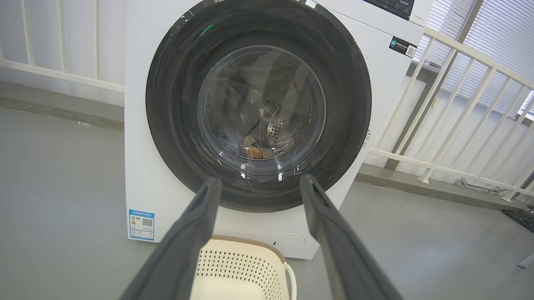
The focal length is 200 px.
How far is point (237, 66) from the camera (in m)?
0.41
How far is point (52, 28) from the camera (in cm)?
89.8
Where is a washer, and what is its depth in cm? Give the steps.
Pixel: (264, 77)
Opposite edges: (124, 129), (378, 129)
Span in the image = 378 - 124 = 254 px
Real span ≈ 57.5 cm
Depth = focal length × real span / span in the image = 200 × 57.5 / 254 = 45.3 cm
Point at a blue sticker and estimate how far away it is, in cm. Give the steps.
Pixel: (142, 219)
Opposite edges: (130, 224), (153, 225)
Span in the image = √((153 - 130)² + (225 - 224)²) = 23 px
Real span ≈ 6.2 cm
Depth = focal length × real span / span in the image = 200 × 6.2 / 23 = 53.9 cm
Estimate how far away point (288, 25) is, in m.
0.36
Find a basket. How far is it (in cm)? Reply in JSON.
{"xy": [242, 267], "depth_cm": 52.8}
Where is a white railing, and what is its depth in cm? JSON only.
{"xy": [432, 165], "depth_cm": 136.8}
